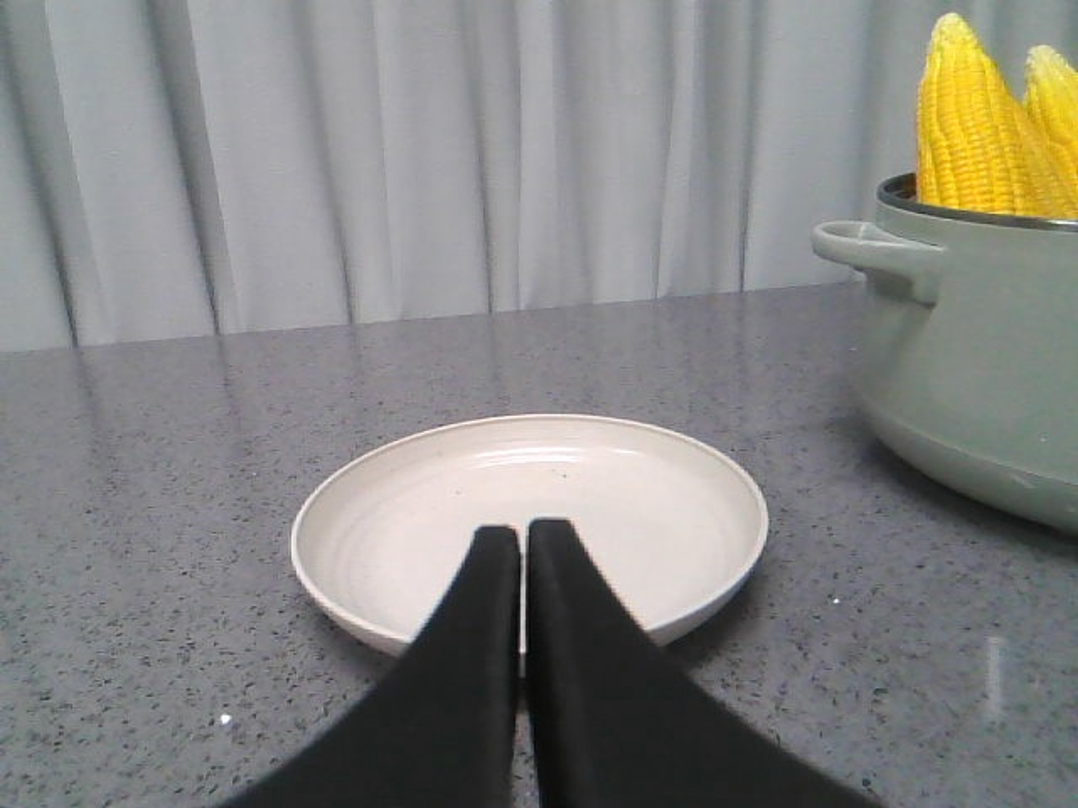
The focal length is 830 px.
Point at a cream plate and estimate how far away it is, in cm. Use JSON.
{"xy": [667, 514], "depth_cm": 37.7}
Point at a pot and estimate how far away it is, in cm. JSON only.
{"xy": [964, 371], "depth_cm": 34.5}
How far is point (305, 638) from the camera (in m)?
0.322
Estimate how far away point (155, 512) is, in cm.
43.2
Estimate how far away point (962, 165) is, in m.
0.390
